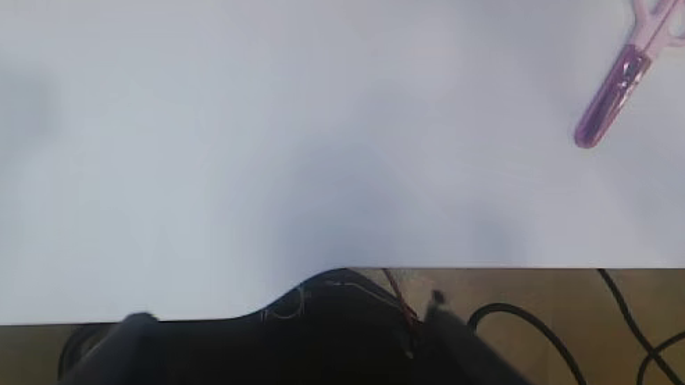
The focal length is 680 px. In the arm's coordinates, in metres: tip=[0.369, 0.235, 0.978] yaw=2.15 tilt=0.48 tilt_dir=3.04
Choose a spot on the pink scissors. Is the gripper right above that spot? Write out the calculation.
Pink scissors: at (649, 36)
Where the gripper would land: (145, 245)
Gap right in the picture ≈ 0.299 m
Gap up in the picture ≈ 0.121 m
Picture right, in the arm's axes = (cos(yaw), sin(yaw)) = (cos(2.15), sin(2.15)) = (-0.547, 0.837)
Picture up, in the arm's axes = (-sin(yaw), cos(yaw)) = (-0.837, -0.547)
Move = gap right × picture right + gap up × picture up = 0.299 × (-0.547, 0.837) + 0.121 × (-0.837, -0.547) = (-0.265, 0.184) m
New position = tip + move = (0.369, 0.235) + (-0.265, 0.184) = (0.104, 0.419) m
Length of the move = √((-0.265)² + 0.184²) = 0.323 m
Lined up (within 0.02 m)? 0.323 ≥ 0.02, so no
